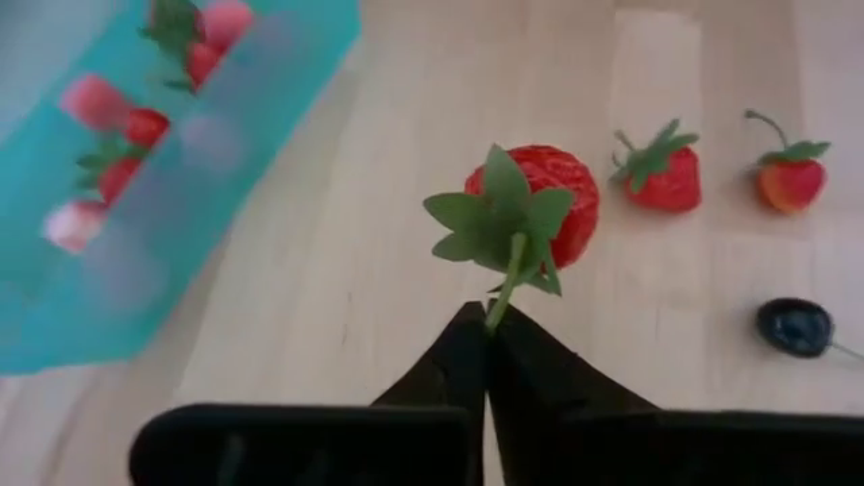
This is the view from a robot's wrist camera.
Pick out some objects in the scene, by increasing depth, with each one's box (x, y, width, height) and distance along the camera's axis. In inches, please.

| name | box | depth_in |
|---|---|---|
| black olive | [756, 298, 78, 60] | 7.0 |
| teal box | [0, 0, 359, 374] | 7.3 |
| pink fruit | [43, 200, 65, 54] | 8.2 |
| pink fruit | [61, 74, 73, 57] | 9.6 |

